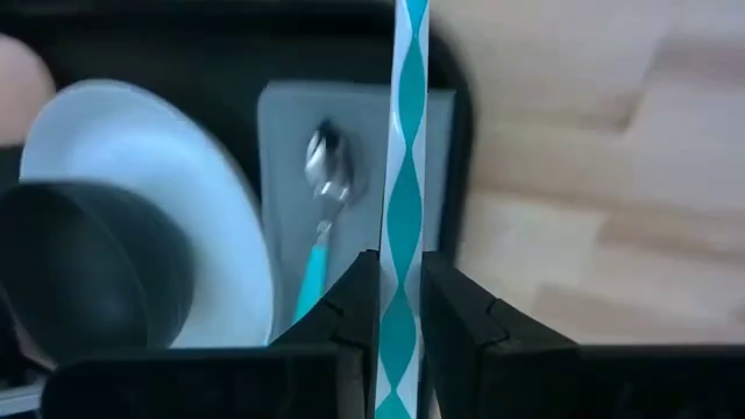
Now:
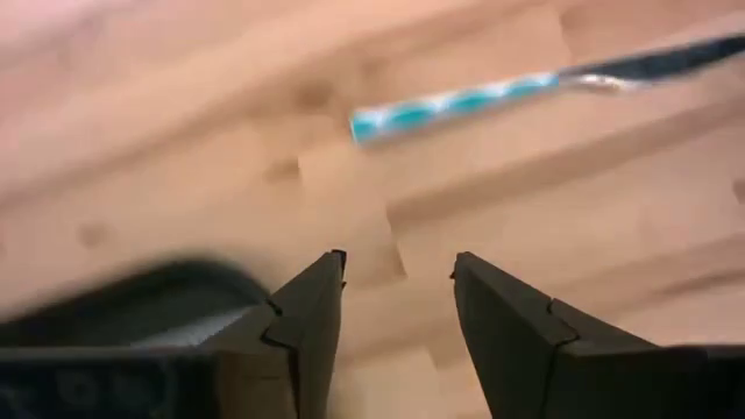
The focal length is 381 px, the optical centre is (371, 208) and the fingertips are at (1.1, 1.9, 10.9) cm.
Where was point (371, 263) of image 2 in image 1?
[595, 104]
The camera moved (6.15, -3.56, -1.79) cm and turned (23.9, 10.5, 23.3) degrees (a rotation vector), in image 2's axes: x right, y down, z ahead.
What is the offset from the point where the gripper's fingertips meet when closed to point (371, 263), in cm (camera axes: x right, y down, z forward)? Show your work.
Same point in image 1: (595, 104)
Lens distortion: small
With the camera's turn undone = (595, 104) rotated by (-23.9, -10.5, -23.3) degrees = (480, 207)
Parallax in x = 480 − 371 = 109 px
Pixels from centre = 480 − 371 = 109 px
Depth = (focal length × move right − pixels from centre × move ahead) ÷ parallax = (381 × 6.15 − 109 × (-1.79)) ÷ 109 = (2343.15 − (-195.11)) ÷ 109 = 2538.26 ÷ 109 = 23.3 cm
Right of the camera = (x − centre x) × depth ÷ focal length = (371 − 371) × 23.3 ÷ 381 = 0.0 cm
Down from the camera = (y − centre y) × depth ÷ focal length = (263 − 208) × 23.3 ÷ 381 = 3.4 cm
From the fingertips = (right, down, depth) − fingertips = (0.0, 3.4, 23.3) − (1.1, 1.9, 10.9) = (-1.1, 1.5, 12.4) cm
Would the fingertips close on that exact spot? no
